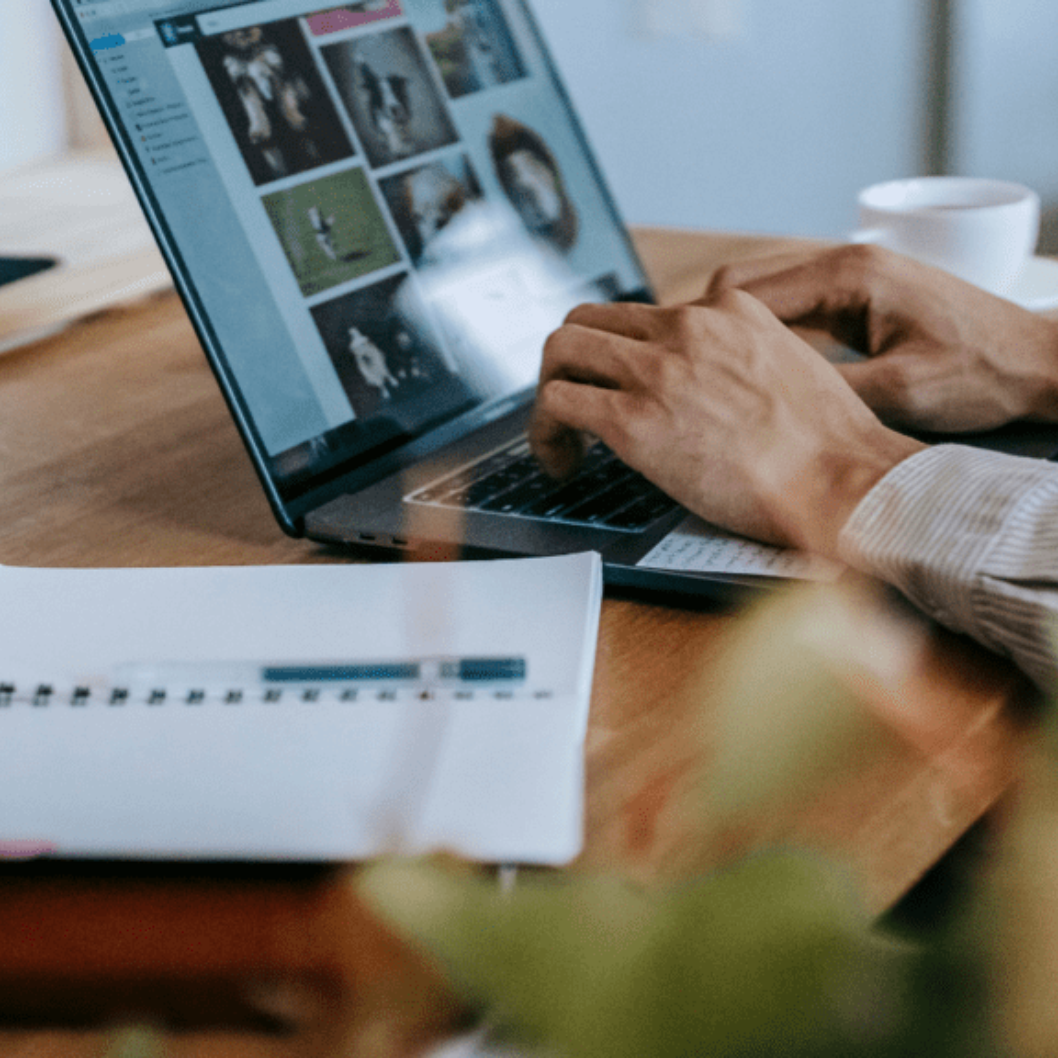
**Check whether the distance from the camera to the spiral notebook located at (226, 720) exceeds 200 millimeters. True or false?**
True

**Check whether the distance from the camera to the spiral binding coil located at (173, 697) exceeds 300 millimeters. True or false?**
True

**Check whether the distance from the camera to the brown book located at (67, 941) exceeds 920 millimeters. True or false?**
False

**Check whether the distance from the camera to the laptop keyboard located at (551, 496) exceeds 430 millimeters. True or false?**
True

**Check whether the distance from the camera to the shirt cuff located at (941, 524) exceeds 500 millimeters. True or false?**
True

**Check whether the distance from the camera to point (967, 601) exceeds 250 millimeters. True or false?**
True

